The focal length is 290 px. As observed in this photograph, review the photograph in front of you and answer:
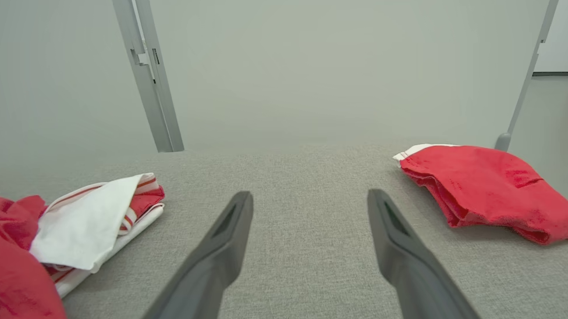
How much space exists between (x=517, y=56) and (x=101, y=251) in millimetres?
1006

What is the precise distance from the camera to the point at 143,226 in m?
0.285

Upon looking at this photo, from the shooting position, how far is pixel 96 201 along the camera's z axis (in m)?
0.278

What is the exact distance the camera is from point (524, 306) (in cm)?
20.7

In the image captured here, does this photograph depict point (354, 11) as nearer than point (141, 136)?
Yes

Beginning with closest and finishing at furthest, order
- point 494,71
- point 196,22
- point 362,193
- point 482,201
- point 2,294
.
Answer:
point 2,294
point 482,201
point 362,193
point 196,22
point 494,71

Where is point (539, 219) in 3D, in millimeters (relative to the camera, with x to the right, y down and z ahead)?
(240, 56, 249)

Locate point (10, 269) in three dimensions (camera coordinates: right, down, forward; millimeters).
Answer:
(-183, 74, 187)

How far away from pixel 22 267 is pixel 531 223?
414mm

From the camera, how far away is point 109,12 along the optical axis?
659mm

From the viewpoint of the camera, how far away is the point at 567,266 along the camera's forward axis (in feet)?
0.777

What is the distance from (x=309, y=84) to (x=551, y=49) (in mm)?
3738

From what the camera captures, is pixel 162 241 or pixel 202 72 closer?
pixel 162 241

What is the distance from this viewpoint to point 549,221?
0.813 ft

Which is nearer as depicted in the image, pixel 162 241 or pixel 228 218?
pixel 228 218

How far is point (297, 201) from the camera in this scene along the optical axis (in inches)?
13.00

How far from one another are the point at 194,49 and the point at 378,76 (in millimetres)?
465

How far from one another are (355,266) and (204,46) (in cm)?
63.4

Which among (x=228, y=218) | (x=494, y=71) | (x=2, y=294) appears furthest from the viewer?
(x=494, y=71)

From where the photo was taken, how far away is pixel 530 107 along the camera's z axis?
2456 millimetres

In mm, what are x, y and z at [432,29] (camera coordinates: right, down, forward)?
(370, -325, 709)

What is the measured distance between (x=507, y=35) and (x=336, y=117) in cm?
49.2

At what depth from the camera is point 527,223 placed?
24.9 cm
